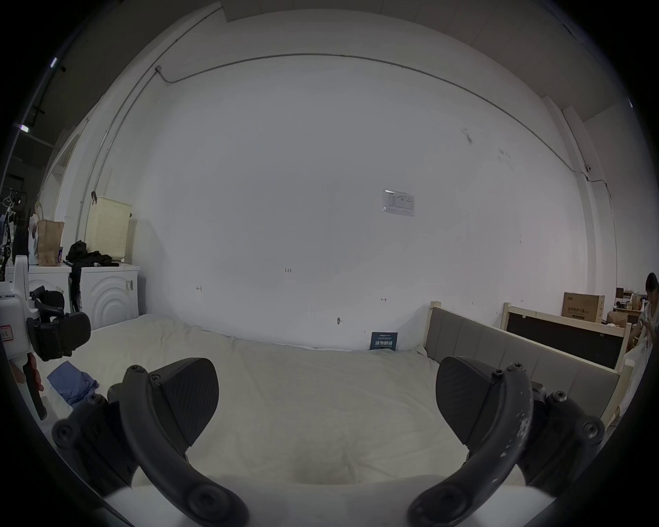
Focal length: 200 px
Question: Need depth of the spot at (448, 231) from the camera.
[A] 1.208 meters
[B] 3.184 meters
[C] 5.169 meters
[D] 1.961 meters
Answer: [A]

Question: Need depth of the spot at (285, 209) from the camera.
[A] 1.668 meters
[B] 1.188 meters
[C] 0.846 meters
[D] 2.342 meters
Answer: [B]

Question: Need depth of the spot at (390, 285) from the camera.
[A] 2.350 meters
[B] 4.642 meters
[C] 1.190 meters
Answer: [C]

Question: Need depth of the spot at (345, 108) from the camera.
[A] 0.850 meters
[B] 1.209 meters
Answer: [B]

